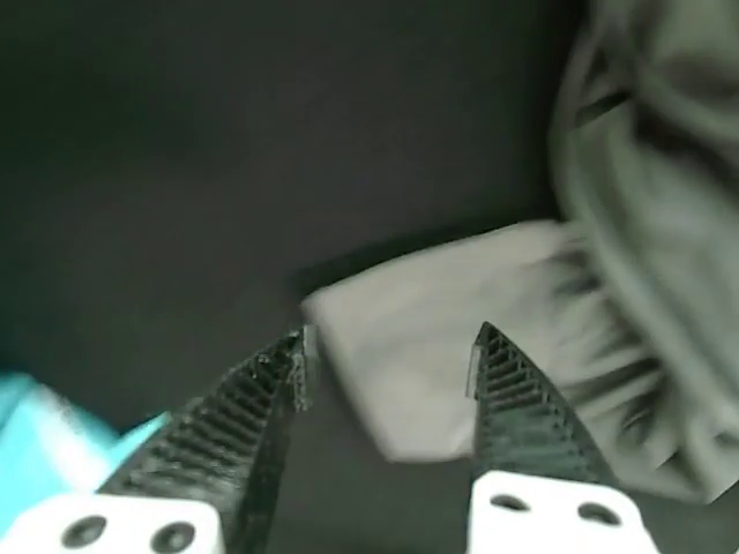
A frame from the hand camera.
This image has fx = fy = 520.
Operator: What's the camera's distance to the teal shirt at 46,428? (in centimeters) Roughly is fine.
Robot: 23 cm
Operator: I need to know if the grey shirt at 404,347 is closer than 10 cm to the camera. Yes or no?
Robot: No
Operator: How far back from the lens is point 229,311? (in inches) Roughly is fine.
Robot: 9 in
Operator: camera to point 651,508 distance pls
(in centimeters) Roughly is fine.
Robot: 24 cm
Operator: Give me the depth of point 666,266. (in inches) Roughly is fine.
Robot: 8 in
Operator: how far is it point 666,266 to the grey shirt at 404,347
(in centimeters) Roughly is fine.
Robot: 10 cm
